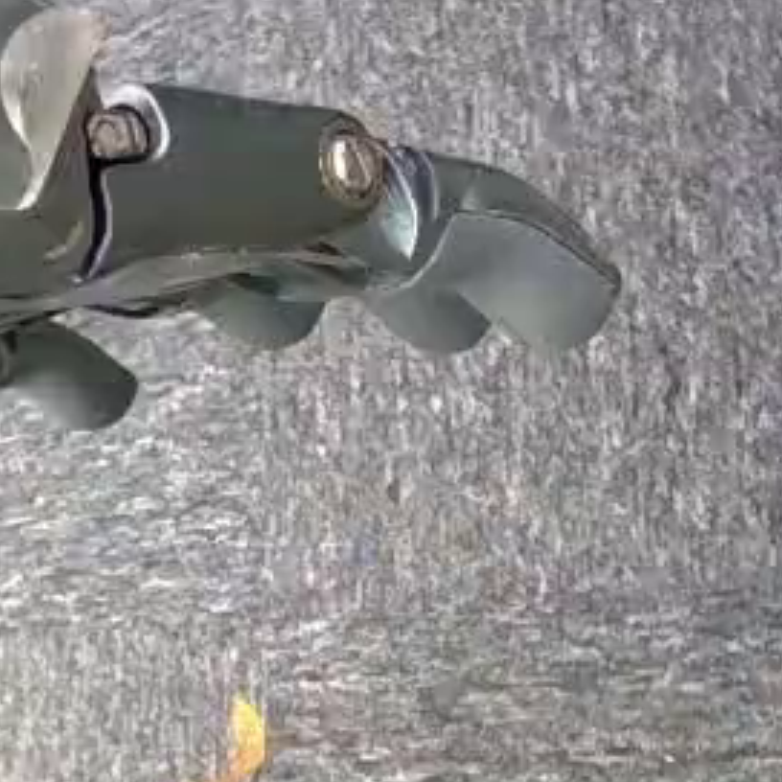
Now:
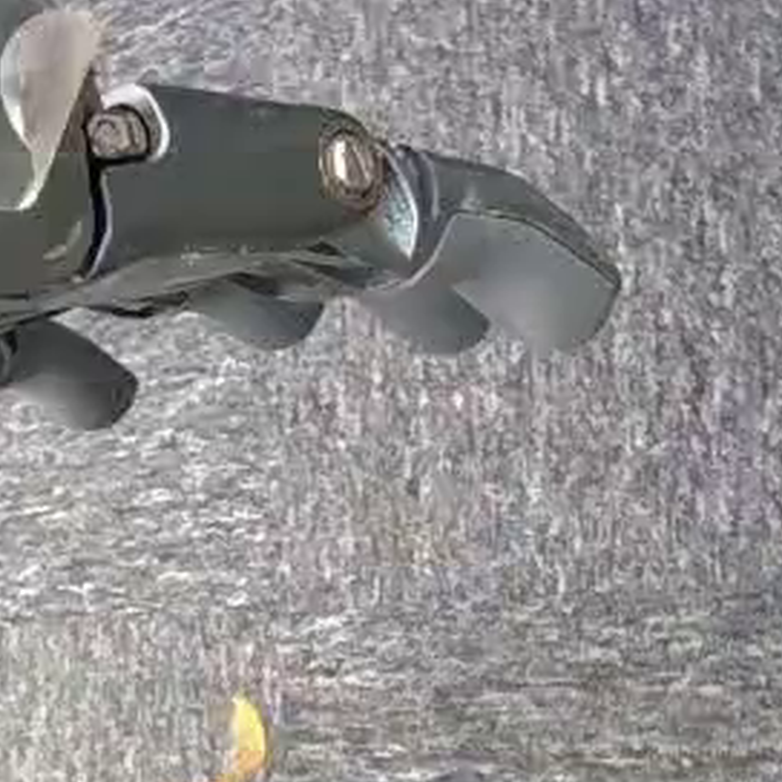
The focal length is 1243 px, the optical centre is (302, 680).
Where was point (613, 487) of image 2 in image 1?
[592, 487]
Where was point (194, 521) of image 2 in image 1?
[176, 529]
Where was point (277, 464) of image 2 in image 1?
[258, 470]
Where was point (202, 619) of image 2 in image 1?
[186, 626]
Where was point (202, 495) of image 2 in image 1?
[184, 503]
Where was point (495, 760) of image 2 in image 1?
[481, 761]
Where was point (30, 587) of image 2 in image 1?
[14, 598]
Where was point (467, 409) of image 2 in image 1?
[445, 412]
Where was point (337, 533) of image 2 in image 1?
[319, 538]
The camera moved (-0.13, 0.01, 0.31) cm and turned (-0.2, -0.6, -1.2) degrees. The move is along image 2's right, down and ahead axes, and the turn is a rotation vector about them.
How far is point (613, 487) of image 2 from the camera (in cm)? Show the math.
In image 1: (592, 487)
Lens distortion: small
With the camera's turn undone = (592, 487) rotated by (0.2, 0.6, 1.2) degrees = (610, 488)
Disparity in x = 610 − 613 = -3 px, too small to triangulate
Estimated depth ≈ 63.5 cm
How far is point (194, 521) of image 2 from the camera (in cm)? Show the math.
In image 1: (176, 529)
Lens distortion: small
With the camera's turn undone = (176, 529) rotated by (0.2, 0.6, 1.2) degrees = (192, 522)
Disparity in x = 192 − 194 = -2 px, too small to triangulate
Estimated depth ≈ 80.5 cm
